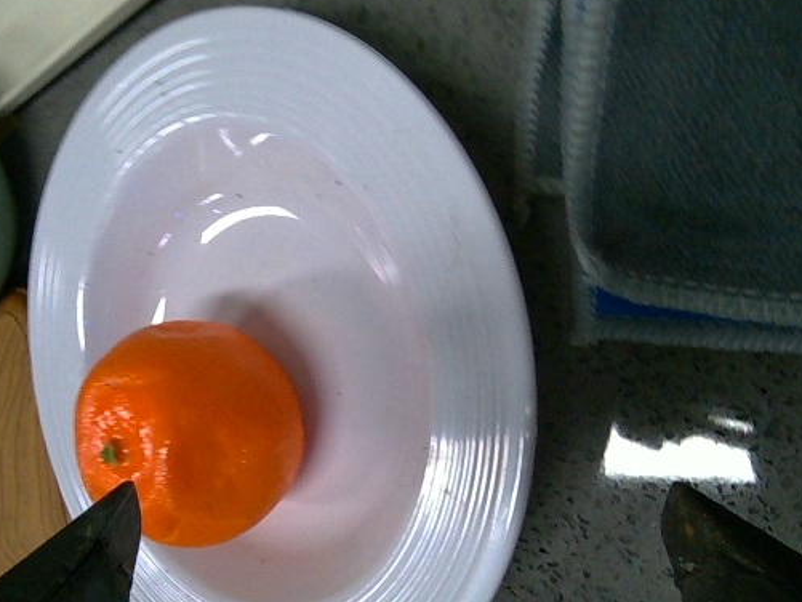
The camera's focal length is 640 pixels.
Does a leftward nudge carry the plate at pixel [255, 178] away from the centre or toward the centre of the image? away from the centre
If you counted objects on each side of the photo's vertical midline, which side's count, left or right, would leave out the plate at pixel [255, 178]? right
